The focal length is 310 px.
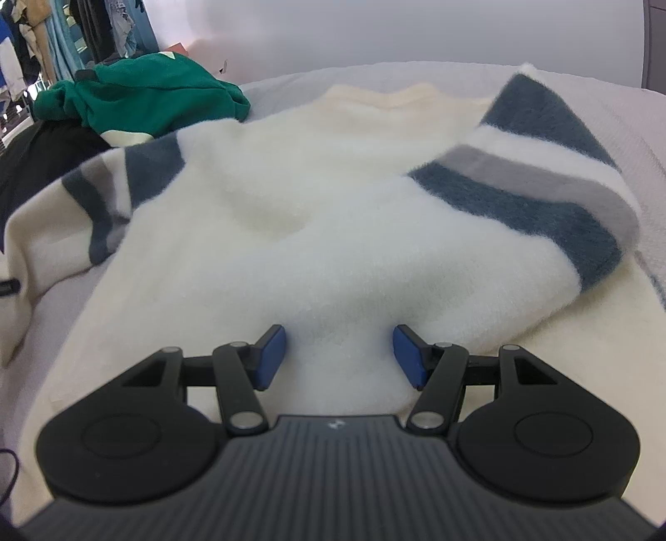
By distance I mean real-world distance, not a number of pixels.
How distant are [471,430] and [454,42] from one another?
1.613 meters

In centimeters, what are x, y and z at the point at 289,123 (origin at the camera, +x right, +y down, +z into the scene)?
(-6.2, -16.2, 33.8)

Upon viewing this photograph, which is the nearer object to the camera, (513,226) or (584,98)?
(513,226)

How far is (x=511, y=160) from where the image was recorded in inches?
7.30

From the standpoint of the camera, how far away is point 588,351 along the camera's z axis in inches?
4.69

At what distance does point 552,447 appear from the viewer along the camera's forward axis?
0.042 m

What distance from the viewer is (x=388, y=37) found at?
122.2cm

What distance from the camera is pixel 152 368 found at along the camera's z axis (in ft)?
0.248

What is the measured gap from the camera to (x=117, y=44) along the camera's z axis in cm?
100.8

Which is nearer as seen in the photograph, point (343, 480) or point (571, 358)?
point (343, 480)

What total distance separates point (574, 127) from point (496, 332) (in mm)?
178

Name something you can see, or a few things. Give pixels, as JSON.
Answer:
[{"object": "pale bed cover", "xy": [624, 108]}, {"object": "fluffy cream sweater", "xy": [291, 217]}]

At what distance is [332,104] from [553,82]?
0.410 meters

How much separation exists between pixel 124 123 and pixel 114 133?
0.089ft

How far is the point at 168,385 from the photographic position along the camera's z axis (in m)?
0.067

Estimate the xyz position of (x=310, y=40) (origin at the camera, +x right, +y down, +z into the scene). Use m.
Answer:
(-0.163, -1.158, 1.329)

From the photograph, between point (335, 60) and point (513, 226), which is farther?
point (335, 60)

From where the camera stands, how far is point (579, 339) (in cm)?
12.5
